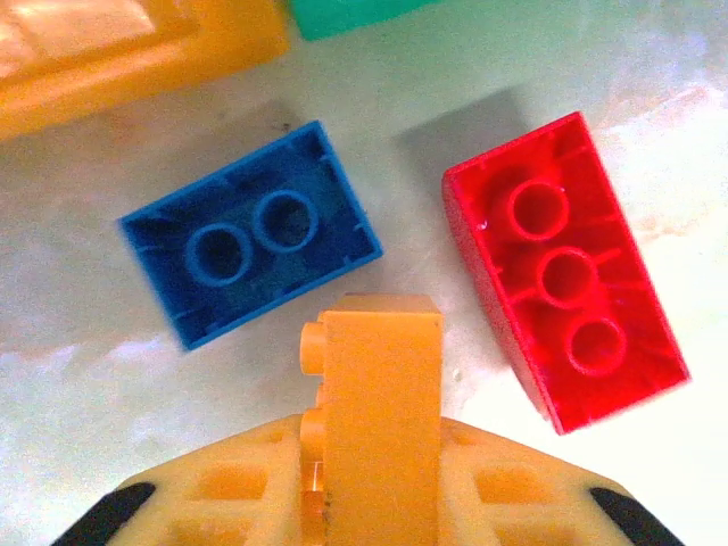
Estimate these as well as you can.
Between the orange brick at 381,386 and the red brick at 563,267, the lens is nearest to the orange brick.
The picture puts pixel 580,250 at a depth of 10 cm.
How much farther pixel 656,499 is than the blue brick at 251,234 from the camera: 2 cm.
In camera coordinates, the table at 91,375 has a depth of 12 cm.
